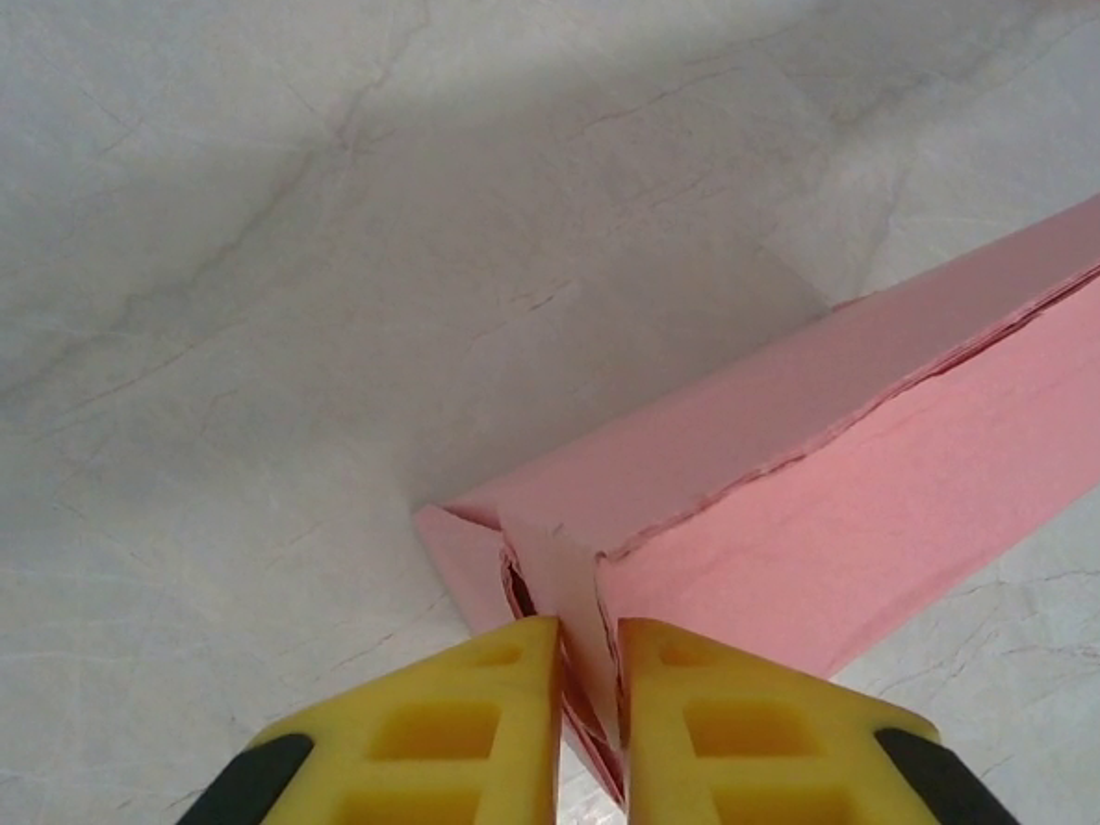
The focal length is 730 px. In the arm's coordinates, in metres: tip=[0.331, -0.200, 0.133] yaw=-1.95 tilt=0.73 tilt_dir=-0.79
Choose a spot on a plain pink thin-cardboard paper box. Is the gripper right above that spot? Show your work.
Plain pink thin-cardboard paper box: at (793, 501)
Spot straight below the gripper: (589, 657)
Gap right in the picture ≈ 0.038 m
Gap up in the picture ≈ 0.020 m
Picture right, in the arm's axes = (cos(yaw), sin(yaw)) = (cos(-1.95), sin(-1.95)) = (-0.370, -0.929)
Picture up, in the arm's axes = (-sin(yaw), cos(yaw)) = (0.929, -0.370)
Move = gap right × picture right + gap up × picture up = 0.038 × (-0.370, -0.929) + 0.020 × (0.929, -0.370) = (0.005, -0.043) m
New position = tip + move = (0.331, -0.200) + (0.005, -0.043) = (0.336, -0.243) m
Distance to move = √(0.005² + (-0.043)²) = 0.043 m
Lined up (within 0.02 m)? 0.043 ≥ 0.02, so no
